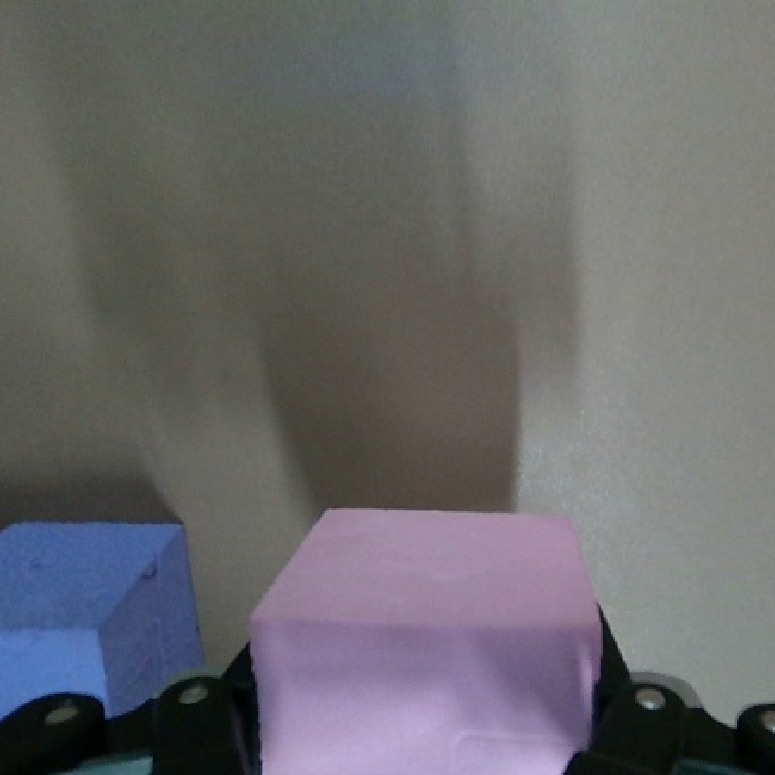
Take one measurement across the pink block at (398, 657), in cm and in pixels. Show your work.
Real span ≈ 6.1 cm
Edge pixels: (254, 657), (598, 657)
Span in the image = 598 − 254 = 344 px
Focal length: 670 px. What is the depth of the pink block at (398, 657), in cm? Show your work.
Depth = focal length × real span ÷ span in the image = 670 × 6.1 ÷ 344 = 11.9 cm
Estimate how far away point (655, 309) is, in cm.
21.0
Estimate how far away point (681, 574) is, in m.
0.236
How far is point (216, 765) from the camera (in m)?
0.088
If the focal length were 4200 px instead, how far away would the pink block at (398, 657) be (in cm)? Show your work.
Depth = focal length × real span ÷ span in the image = 4200 × 6.1 ÷ 344 = 74.5 cm
